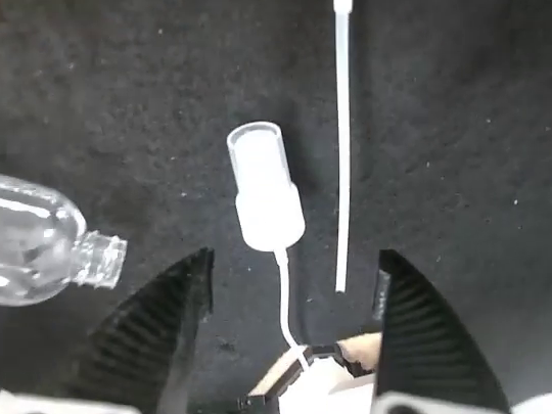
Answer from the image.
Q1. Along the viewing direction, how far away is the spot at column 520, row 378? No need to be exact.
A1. 11 inches

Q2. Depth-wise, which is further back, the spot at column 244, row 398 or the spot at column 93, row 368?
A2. the spot at column 244, row 398

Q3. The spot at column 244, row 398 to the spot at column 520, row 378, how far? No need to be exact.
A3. 6 inches

